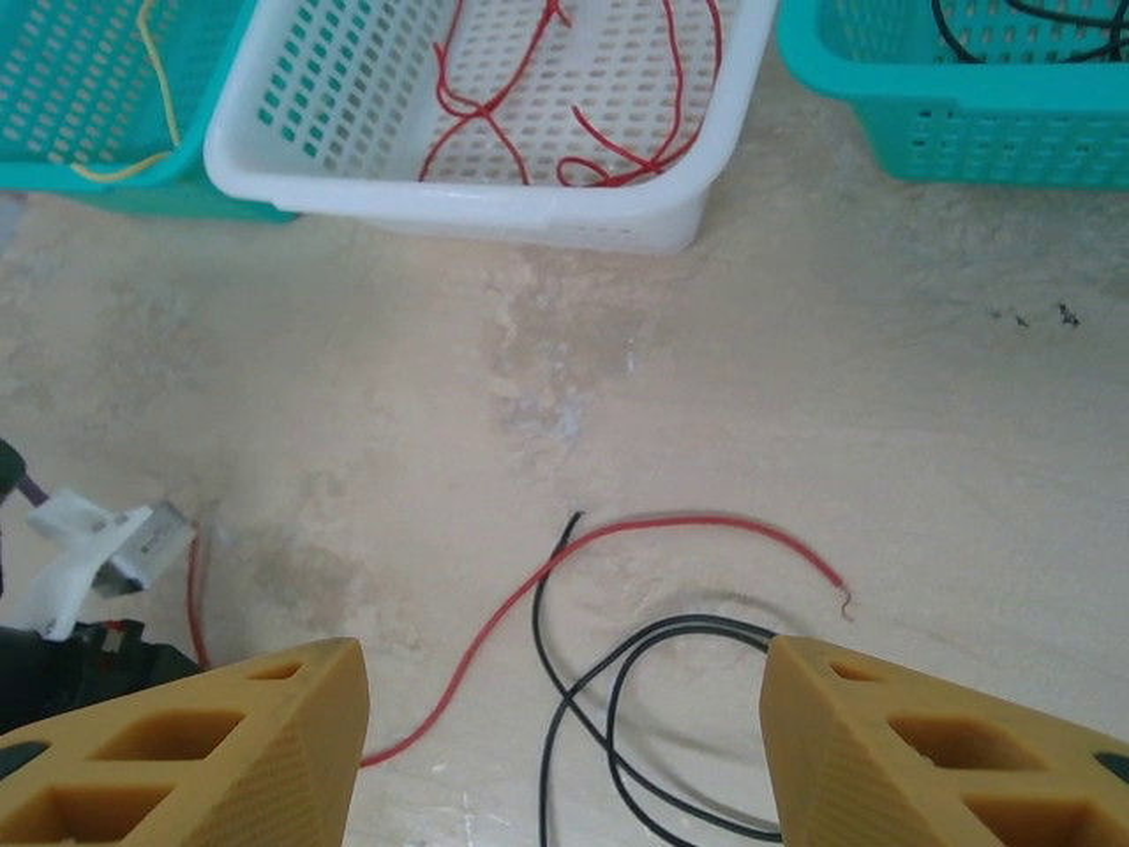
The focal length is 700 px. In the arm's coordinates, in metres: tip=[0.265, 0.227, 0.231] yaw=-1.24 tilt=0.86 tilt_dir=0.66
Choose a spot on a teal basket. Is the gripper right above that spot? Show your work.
Teal basket: at (1048, 133)
Where the gripper would land: (755, 665)
Offset right in the picture ~ 0.124 m
Offset up in the picture ~ 0.175 m
Picture right, in the arm's axes = (cos(yaw), sin(yaw)) = (cos(-1.24), sin(-1.24)) = (0.325, -0.946)
Picture up, in the arm's axes = (-sin(yaw), cos(yaw)) = (0.946, 0.325)
Move = offset right * picture right + offset up * picture up = 0.124 * (0.325, -0.946) + 0.175 * (0.946, 0.325) = (0.206, -0.060) m
Target = tip + move = (0.265, 0.227) + (0.206, -0.060) = (0.471, 0.167) m
Distance to move = sqrt(0.206**2 + (-0.060)**2) = 0.215 m
Lined up (within 0.02 m)? 0.215 >= 0.02, so no
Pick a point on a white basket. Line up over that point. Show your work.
White basket: at (327, 124)
Where the gripper would land: (755, 665)
Offset right in the picture ~ -0.199 m
Offset up in the picture ~ 0.282 m
Picture right, in the arm's axes = (cos(yaw), sin(yaw)) = (cos(-1.24), sin(-1.24)) = (0.325, -0.946)
Picture up, in the arm's axes = (-sin(yaw), cos(yaw)) = (0.946, 0.325)
Move = offset right * picture right + offset up * picture up = -0.199 * (0.325, -0.946) + 0.282 * (0.946, 0.325) = (0.202, 0.280) m
Target = tip + move = (0.265, 0.227) + (0.202, 0.280) = (0.467, 0.507) m
Distance to move = sqrt(0.202**2 + 0.280**2) = 0.345 m
Already lined up (within 0.02 m)? 0.345 >= 0.02, so no
